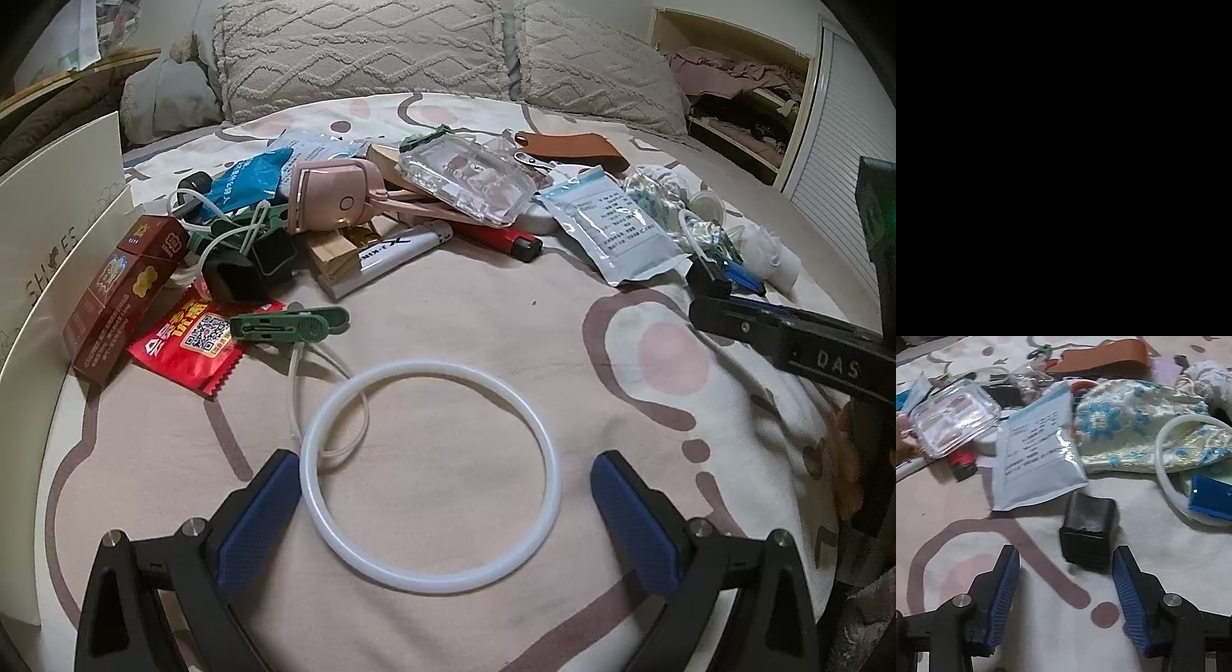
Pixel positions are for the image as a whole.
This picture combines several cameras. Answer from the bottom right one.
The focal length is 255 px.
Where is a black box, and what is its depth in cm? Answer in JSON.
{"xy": [1089, 532], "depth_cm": 11.0}
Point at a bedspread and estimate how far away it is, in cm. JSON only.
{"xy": [1215, 578], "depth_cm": 10.8}
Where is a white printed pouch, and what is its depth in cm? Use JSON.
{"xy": [1035, 456], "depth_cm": 15.7}
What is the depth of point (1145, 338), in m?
0.344
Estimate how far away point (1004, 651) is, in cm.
9.7
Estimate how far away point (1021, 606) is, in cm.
11.3
